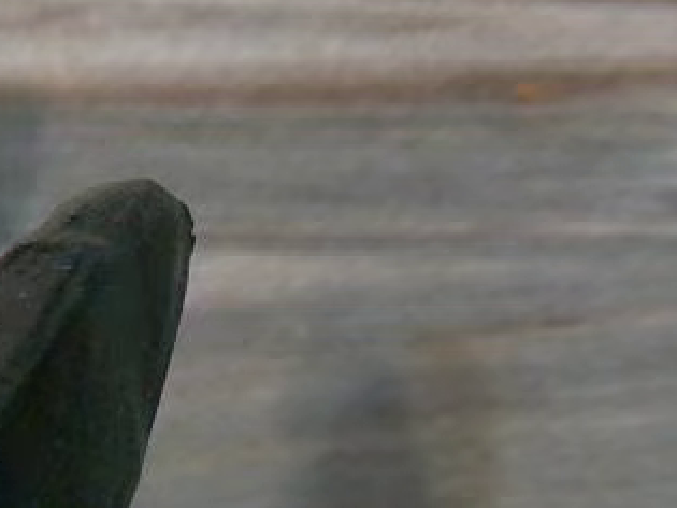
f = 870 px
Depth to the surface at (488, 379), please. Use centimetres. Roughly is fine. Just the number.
15
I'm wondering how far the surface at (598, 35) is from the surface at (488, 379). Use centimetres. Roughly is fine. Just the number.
10
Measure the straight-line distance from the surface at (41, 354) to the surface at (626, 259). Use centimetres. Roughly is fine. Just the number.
12
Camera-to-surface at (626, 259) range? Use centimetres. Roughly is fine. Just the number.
16
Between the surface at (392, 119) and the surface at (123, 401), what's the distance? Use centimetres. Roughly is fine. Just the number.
11
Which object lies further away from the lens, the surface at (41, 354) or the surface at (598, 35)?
surface at (598, 35)
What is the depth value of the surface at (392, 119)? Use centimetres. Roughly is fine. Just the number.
18
